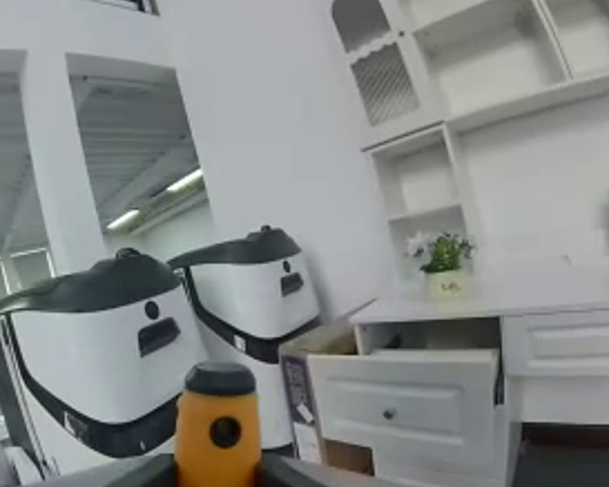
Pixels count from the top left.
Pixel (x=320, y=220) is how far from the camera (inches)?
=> 65.5 in
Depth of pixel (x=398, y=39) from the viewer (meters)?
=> 1.097 m
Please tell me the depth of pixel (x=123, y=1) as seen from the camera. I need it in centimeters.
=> 212.7 cm
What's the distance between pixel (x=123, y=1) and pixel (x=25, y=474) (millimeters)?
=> 3031 mm
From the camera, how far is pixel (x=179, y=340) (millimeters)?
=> 908 mm
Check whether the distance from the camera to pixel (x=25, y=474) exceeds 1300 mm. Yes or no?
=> no
